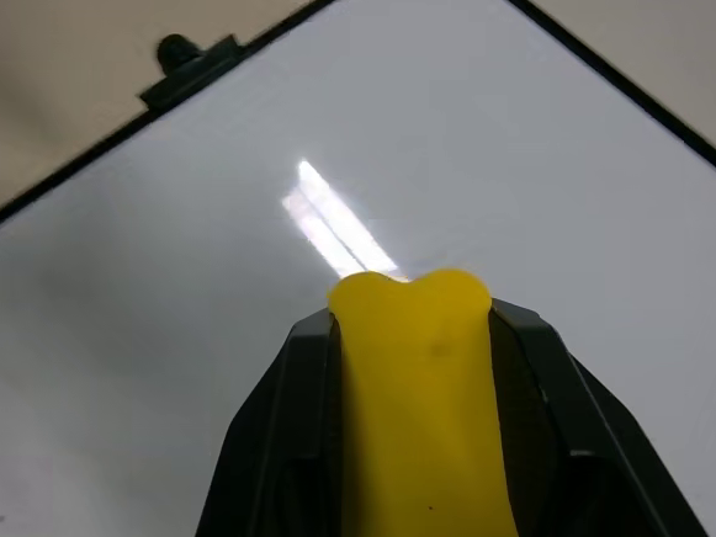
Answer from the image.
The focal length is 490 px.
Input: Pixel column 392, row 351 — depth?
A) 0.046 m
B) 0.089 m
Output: B
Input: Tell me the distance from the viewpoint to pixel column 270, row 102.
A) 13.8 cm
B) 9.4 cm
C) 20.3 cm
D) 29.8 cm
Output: A
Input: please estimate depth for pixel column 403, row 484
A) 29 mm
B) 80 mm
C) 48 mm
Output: B
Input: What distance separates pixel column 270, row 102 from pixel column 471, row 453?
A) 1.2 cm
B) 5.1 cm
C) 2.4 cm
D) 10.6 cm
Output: D
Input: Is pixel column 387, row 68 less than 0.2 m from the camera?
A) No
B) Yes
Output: B
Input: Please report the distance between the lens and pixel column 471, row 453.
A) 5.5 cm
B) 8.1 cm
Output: B
